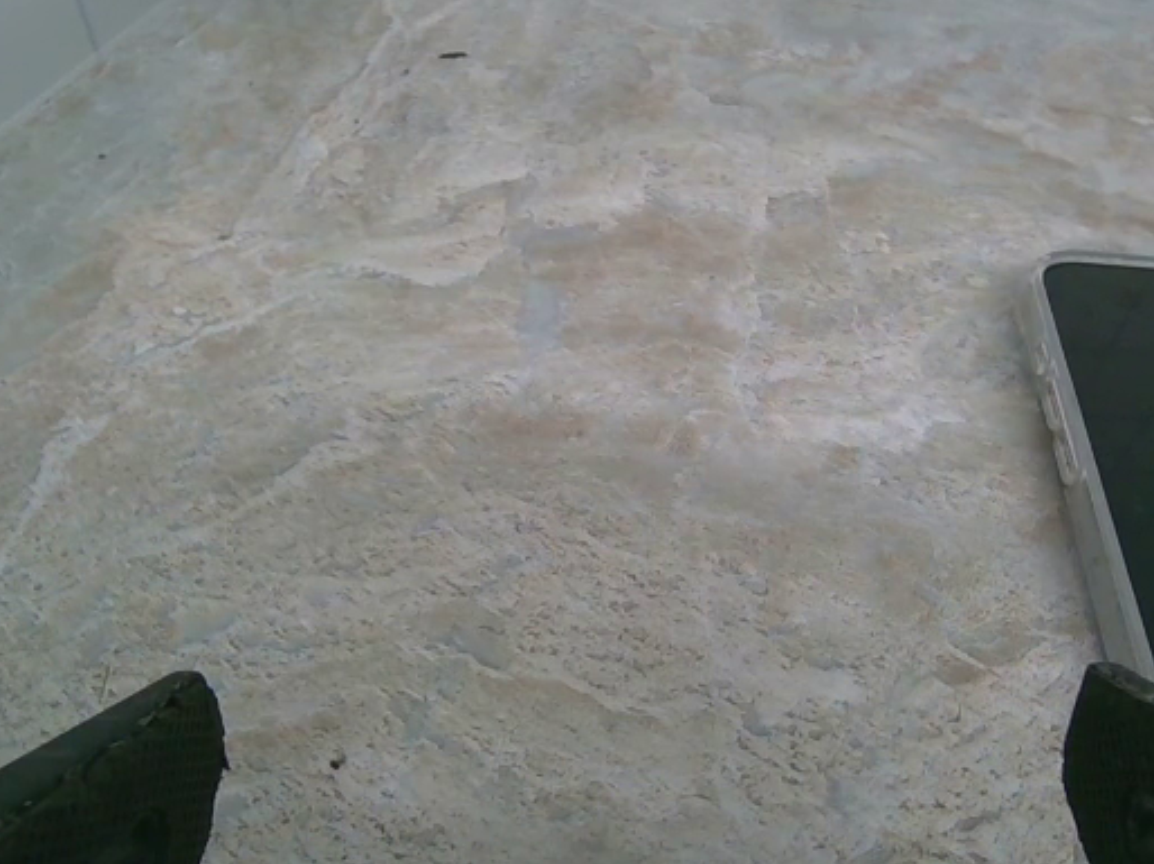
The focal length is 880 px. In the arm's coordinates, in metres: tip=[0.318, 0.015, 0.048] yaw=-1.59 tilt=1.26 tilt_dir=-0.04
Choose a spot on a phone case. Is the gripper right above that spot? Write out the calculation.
Phone case: pixel (1105, 568)
Spot straight below the gripper: (626, 858)
Offset right in the picture: about 0.086 m
Offset up in the picture: about 0.047 m
Picture right, in the arm's axes = (cos(yaw), sin(yaw)) = (cos(-1.59), sin(-1.59)) = (-0.019, -1.000)
Picture up, in the arm's axes = (-sin(yaw), cos(yaw)) = (1.000, -0.019)
Move = offset right * picture right + offset up * picture up = 0.086 * (-0.019, -1.000) + 0.047 * (1.000, -0.019) = (0.045, -0.087) m
New position = tip + move = (0.318, 0.015) + (0.045, -0.087) = (0.363, -0.072) m
Length of the move = sqrt(0.045^2 + (-0.087)^2) = 0.098 m
Lined up (within 0.02 m)? 0.098 >= 0.02, so no
